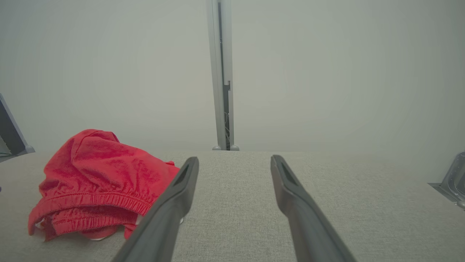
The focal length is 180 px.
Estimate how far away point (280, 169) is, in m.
0.09
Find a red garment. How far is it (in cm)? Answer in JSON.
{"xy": [107, 180], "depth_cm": 20.6}
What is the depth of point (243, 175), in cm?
33.6
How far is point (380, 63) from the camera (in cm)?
57.3
